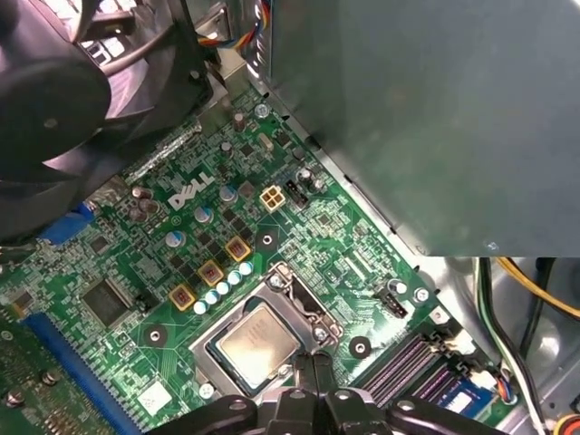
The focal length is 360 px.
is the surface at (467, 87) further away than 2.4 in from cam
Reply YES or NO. YES
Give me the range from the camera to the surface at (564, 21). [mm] 61 mm
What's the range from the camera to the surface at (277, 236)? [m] 0.192 m
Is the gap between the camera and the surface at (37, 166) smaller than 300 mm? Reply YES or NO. YES
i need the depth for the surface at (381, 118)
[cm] 13.2 cm
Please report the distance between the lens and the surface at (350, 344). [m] 0.189 m
